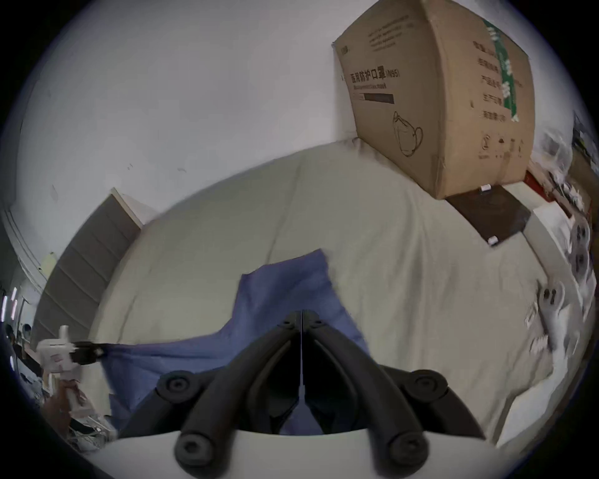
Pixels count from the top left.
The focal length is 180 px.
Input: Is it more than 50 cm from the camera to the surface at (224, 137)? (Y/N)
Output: Y
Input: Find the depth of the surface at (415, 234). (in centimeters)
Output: About 28.2 cm
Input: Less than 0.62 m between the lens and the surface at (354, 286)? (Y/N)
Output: Y
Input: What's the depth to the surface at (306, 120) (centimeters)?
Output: About 69.9 cm
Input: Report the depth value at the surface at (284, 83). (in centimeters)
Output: About 57.0 cm
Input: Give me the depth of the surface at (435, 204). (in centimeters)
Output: About 31.4 cm
